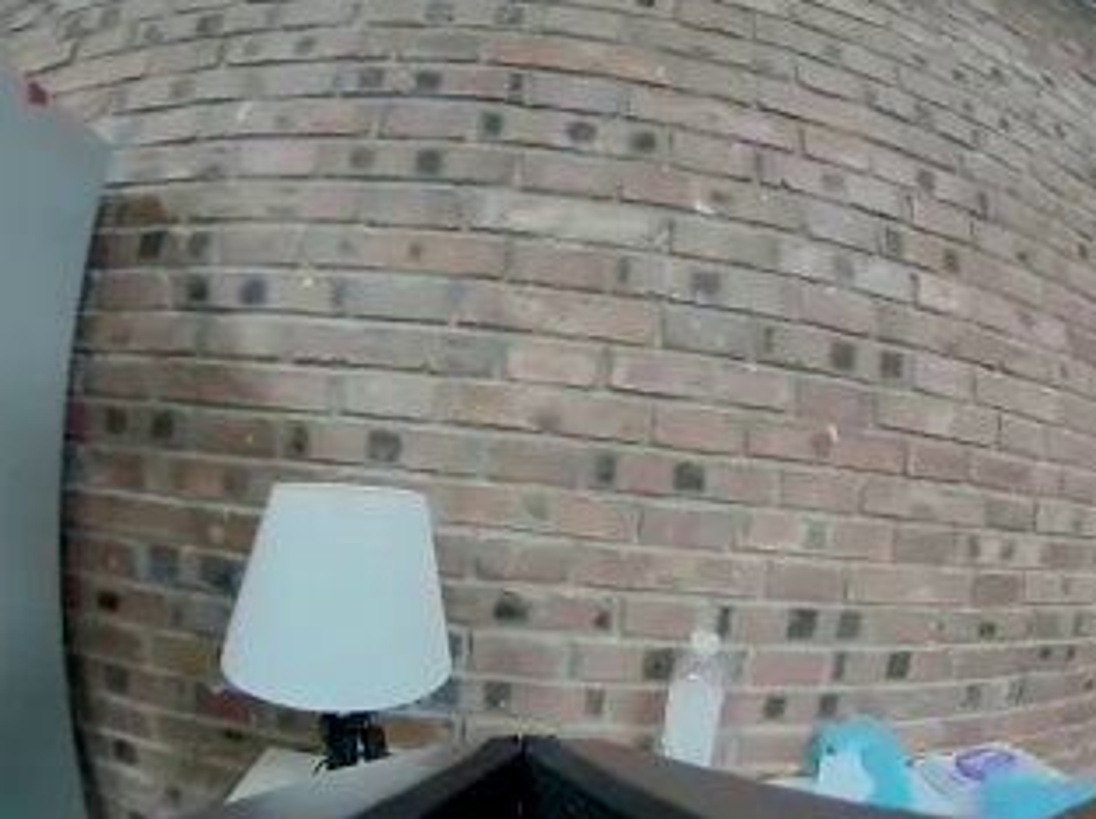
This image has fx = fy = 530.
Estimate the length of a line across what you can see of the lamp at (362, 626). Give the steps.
True size ≈ 18.5 cm
Endpoints: (229, 626), (442, 626)
Size in pixels = 442 - 229 = 213 px
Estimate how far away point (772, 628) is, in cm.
63.3
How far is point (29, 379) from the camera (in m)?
0.45
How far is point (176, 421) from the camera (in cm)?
59.0
